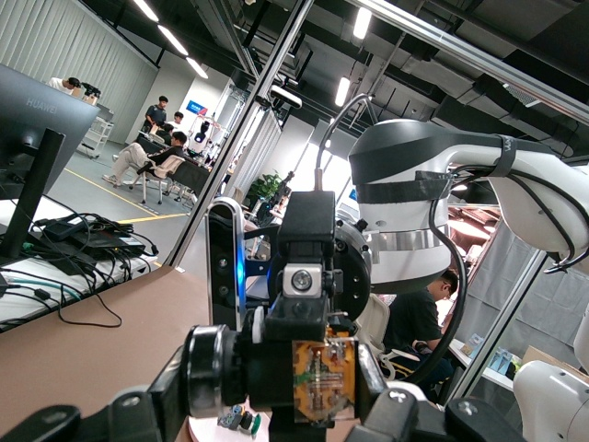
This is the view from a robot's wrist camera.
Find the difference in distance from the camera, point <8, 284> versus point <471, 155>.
Close to 36.3 centimetres.
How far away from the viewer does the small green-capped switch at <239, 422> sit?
70.6 centimetres, roughly.
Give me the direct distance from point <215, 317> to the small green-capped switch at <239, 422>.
Estimated: 57.1 centimetres.
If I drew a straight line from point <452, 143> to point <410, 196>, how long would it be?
approx 8.0 centimetres
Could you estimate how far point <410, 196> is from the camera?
38.0 centimetres, roughly.
